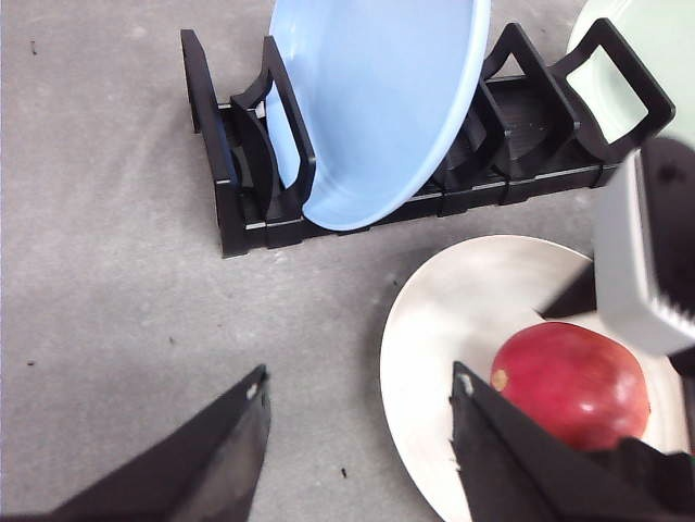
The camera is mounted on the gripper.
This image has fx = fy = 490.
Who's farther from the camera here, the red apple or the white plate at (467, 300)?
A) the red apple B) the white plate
B)
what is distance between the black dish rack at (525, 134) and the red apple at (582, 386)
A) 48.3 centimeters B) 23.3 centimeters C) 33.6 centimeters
B)
